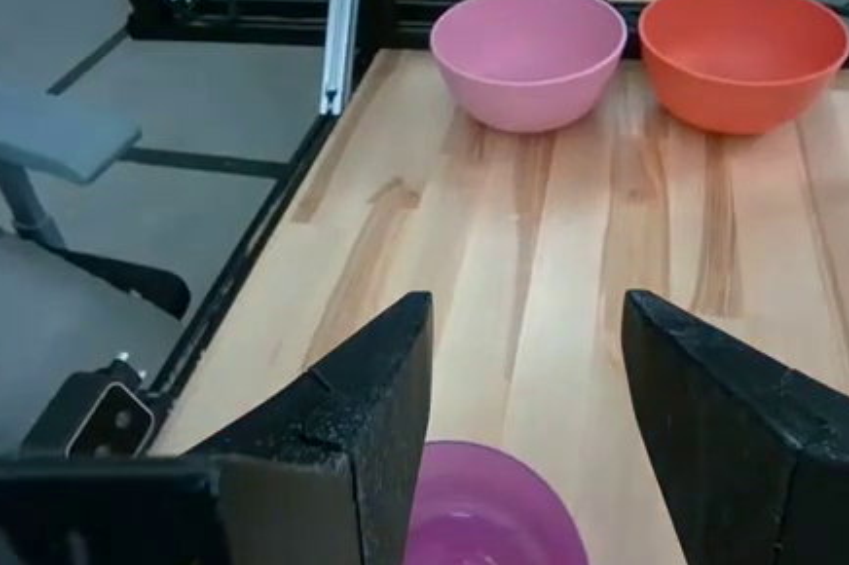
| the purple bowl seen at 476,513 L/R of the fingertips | Left. |
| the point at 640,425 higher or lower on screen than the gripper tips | Lower. |
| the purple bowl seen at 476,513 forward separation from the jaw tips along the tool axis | 13.9 cm. |
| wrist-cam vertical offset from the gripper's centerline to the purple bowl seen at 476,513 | 18.5 cm down. |
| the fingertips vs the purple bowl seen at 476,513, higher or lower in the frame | Higher. |
